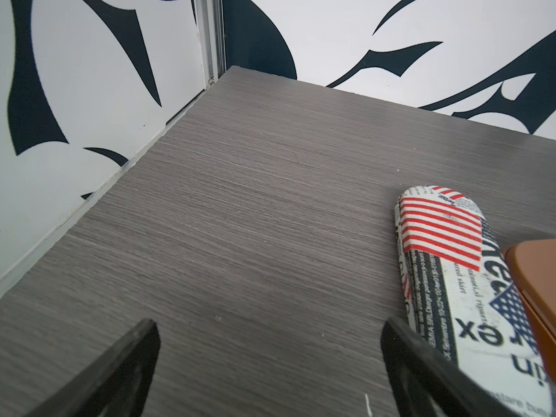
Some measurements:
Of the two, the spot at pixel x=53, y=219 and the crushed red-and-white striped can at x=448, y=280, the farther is the spot at pixel x=53, y=219.
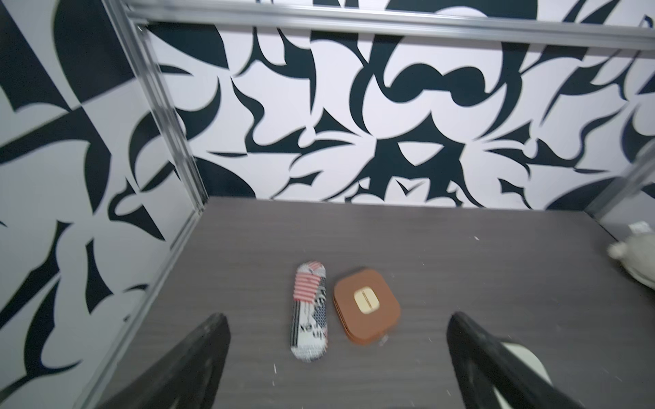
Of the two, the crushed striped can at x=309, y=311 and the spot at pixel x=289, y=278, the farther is the spot at pixel x=289, y=278.
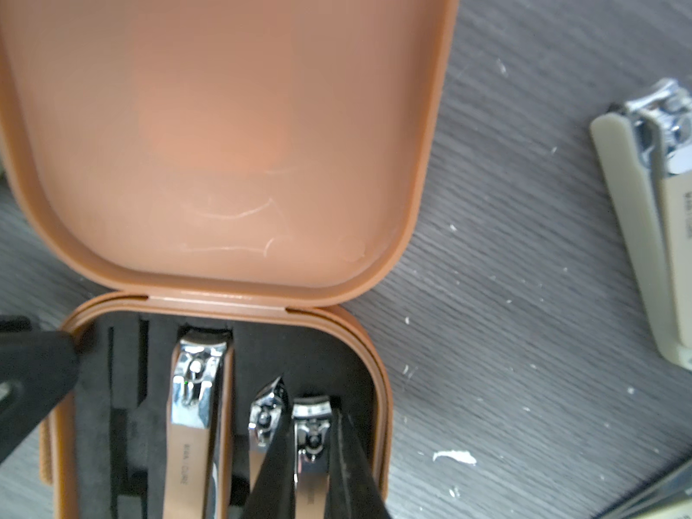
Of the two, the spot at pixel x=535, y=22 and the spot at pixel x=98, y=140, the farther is the spot at pixel x=535, y=22.
